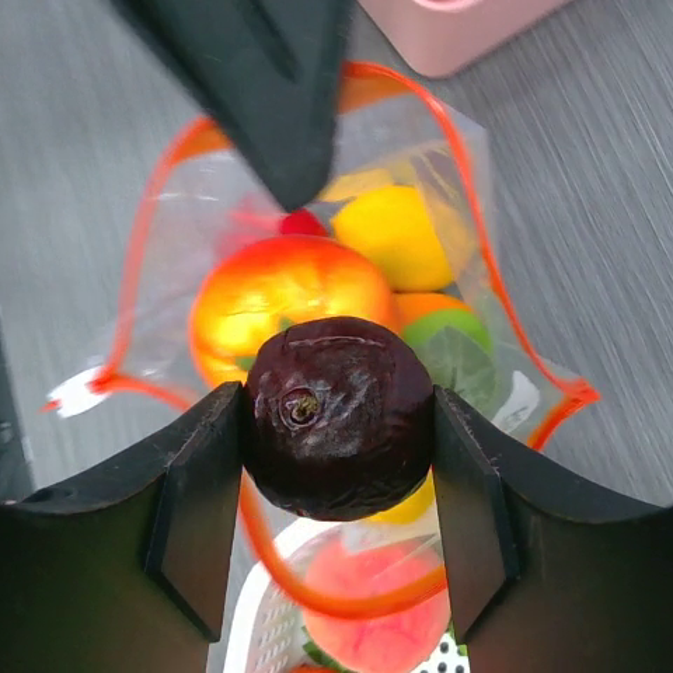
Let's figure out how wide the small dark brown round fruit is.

0.045 m

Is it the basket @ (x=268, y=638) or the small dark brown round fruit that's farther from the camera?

the basket

